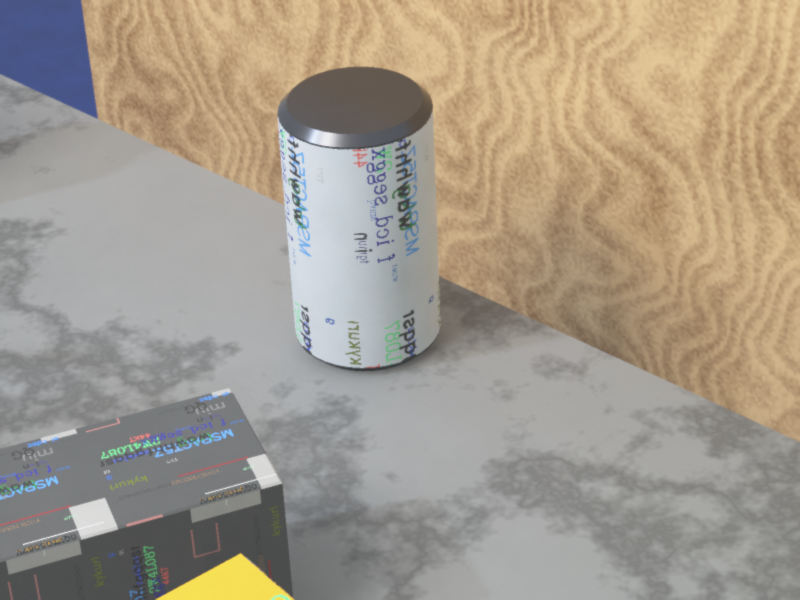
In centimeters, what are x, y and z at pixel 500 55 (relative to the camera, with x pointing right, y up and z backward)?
(4.8, 11.7, -99.6)

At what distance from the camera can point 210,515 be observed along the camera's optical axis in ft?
2.45

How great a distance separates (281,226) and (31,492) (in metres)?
0.30

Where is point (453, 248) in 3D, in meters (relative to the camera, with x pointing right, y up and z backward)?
(0.028, 0.027, -1.086)

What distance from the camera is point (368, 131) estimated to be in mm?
857

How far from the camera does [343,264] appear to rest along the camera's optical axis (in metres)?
0.89

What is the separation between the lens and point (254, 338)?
95.0 cm

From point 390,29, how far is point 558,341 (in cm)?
20.0

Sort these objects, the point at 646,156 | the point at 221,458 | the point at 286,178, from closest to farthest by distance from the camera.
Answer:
the point at 221,458, the point at 286,178, the point at 646,156

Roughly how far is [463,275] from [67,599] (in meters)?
0.40

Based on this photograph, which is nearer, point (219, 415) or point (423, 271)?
point (219, 415)

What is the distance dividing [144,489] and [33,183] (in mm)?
357

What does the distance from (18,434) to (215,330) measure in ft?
0.35

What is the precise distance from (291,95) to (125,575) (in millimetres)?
237

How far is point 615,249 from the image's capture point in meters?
1.00

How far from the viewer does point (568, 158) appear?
997 millimetres

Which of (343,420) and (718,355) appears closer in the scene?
(343,420)

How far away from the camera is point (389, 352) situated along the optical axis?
0.92 metres

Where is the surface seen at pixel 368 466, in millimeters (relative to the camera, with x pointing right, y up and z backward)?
(-13, -70, -871)

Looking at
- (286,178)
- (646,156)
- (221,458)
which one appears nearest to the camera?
(221,458)

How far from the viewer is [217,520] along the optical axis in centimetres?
74.9

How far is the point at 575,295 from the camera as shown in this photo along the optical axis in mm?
1038

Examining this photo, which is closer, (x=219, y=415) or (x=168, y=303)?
(x=219, y=415)
